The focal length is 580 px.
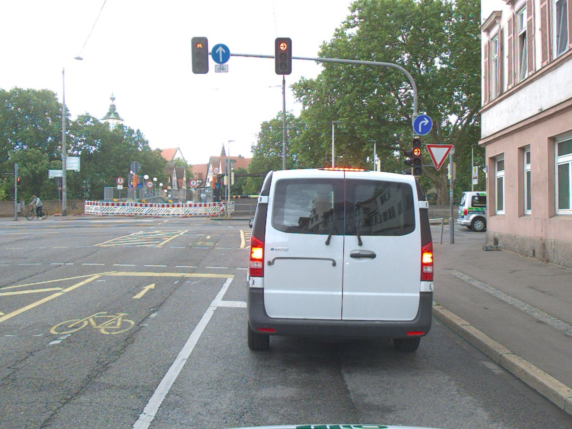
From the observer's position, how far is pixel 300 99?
147 ft

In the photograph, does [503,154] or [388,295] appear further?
[503,154]

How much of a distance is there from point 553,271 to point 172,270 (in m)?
8.29

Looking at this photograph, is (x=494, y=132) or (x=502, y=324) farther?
(x=494, y=132)

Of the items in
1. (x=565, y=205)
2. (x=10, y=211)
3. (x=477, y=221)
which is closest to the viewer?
(x=565, y=205)

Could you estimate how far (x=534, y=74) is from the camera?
1436cm

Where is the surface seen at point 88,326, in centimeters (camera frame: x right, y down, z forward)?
(-247, 134, 737)

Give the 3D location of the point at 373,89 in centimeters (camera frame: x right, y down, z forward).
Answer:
(632, -860, 4130)

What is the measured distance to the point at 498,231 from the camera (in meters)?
18.0

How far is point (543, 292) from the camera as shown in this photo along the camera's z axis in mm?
9736

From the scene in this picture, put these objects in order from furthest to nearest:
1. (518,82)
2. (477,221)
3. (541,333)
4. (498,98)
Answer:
(477,221)
(498,98)
(518,82)
(541,333)

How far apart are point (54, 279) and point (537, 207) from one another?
11477 millimetres

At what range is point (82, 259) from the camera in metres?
14.2

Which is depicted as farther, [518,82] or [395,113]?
[395,113]

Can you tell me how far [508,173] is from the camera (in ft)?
55.5

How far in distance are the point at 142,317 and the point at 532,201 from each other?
11.0 meters

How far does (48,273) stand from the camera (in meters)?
12.0

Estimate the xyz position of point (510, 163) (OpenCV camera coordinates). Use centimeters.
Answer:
(656, -142, 1658)

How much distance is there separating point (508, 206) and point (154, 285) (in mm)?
11148

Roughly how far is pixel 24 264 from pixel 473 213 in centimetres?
1967

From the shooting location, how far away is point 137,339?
21.8ft

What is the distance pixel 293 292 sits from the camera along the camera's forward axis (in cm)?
545

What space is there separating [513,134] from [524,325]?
10.5m
